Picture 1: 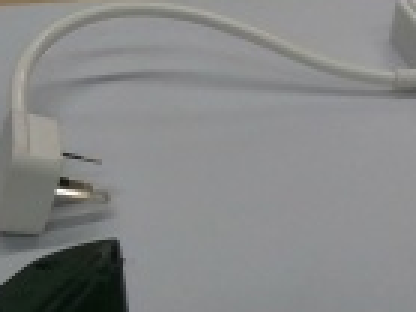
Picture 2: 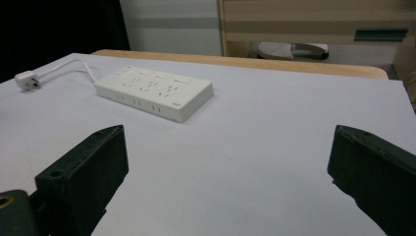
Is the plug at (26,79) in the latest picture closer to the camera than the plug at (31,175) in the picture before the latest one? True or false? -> false
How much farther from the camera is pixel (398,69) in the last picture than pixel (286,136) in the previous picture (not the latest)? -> 1205 millimetres
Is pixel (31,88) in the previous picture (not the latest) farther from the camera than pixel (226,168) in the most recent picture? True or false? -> true
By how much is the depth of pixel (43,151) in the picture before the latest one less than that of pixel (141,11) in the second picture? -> 1429 millimetres
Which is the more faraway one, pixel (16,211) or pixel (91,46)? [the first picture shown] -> pixel (91,46)
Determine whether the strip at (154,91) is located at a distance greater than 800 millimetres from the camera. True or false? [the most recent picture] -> false
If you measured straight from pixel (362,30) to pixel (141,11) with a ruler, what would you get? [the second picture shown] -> 1509 millimetres
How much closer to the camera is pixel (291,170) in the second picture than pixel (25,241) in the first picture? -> 42 millimetres
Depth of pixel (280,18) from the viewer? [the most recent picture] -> 1319 millimetres
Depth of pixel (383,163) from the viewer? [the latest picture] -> 67 millimetres
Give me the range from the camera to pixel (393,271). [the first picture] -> 230 millimetres
